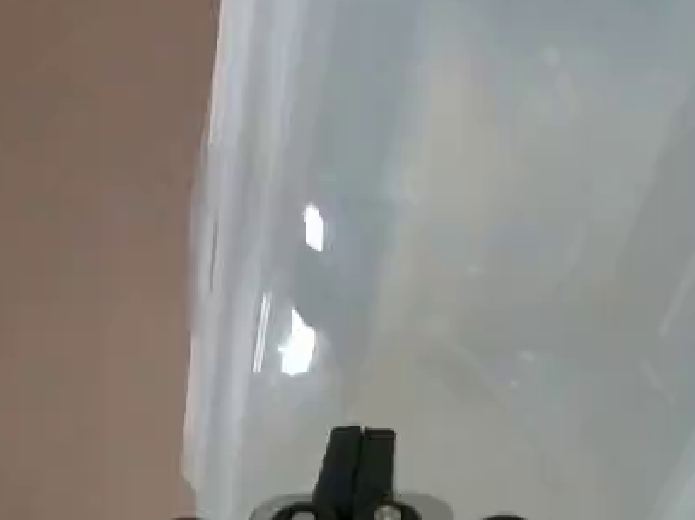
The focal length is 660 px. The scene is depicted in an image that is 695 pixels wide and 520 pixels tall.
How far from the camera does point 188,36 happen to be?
0.260 meters

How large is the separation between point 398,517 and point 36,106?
246 millimetres

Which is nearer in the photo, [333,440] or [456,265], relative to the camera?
[333,440]

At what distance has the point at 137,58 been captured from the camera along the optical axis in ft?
0.877

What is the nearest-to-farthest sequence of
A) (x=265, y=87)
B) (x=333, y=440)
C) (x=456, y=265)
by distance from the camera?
(x=333, y=440)
(x=265, y=87)
(x=456, y=265)

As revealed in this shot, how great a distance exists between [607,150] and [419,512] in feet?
0.620

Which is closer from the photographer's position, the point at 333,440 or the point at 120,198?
the point at 333,440

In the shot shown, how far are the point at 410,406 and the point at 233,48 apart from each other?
18.2cm

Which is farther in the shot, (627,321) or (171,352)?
(171,352)

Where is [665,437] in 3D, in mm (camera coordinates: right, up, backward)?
(153, -86, -311)

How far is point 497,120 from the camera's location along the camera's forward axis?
25.2 cm

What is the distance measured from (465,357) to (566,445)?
0.234 ft

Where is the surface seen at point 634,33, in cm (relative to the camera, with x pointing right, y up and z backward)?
(10.6, 8.4, -23.2)

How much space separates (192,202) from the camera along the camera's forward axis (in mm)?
293

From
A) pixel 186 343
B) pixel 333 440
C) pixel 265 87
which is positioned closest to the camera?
pixel 333 440

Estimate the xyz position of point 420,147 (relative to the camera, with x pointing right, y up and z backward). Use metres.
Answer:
(0.029, 0.045, -0.260)

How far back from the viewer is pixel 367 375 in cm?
30.9

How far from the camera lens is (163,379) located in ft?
1.117

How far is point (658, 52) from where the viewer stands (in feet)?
0.767

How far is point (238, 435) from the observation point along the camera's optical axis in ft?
1.039

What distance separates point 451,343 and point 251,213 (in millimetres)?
110

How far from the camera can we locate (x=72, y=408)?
35.7 cm

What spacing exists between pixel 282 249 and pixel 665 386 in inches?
7.34
